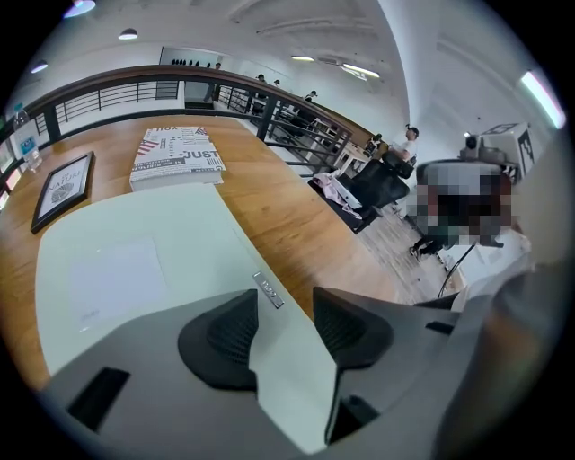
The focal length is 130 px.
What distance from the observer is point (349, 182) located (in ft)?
3.764

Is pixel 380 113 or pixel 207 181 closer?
pixel 207 181

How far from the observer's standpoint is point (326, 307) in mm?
74

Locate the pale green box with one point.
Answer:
(135, 261)

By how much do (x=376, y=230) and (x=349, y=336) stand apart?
2.639 m

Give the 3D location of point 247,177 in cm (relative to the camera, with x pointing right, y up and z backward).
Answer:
(-9.1, 11.5, -30.9)

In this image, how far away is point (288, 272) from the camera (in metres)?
0.204

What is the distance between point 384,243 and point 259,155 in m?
2.467

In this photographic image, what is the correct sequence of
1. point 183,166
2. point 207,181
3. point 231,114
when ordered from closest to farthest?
point 183,166
point 207,181
point 231,114

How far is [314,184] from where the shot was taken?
1066mm

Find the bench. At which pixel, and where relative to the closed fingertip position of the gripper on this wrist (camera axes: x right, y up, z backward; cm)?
(288, 211), offset (0.0, 8.3, -18.3)

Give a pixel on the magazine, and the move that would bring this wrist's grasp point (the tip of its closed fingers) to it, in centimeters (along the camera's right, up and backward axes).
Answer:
(177, 154), offset (-22.5, 19.7, -10.0)

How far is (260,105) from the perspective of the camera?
9.121 feet

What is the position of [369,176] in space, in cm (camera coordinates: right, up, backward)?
(84.6, 49.0, -118.2)

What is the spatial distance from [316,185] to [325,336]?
1.088 metres

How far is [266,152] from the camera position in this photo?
0.441 metres

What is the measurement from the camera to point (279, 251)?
223mm

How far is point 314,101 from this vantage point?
430.0 centimetres

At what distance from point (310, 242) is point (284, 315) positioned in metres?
0.168

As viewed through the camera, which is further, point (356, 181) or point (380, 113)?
point (380, 113)
